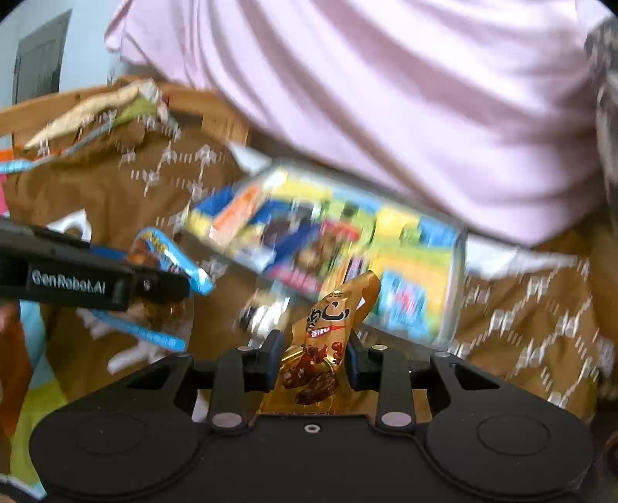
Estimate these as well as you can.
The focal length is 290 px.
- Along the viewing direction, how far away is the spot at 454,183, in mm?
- 427 millimeters.
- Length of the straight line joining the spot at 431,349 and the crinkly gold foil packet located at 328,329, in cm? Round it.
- I'd say 18 centimeters.
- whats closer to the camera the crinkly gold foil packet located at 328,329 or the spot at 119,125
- The crinkly gold foil packet located at 328,329, by the look of it.
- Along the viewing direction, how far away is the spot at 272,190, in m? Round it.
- Around 0.49 meters.
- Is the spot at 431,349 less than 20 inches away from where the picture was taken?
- Yes.
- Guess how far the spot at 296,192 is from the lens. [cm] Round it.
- The depth is 49 centimeters.
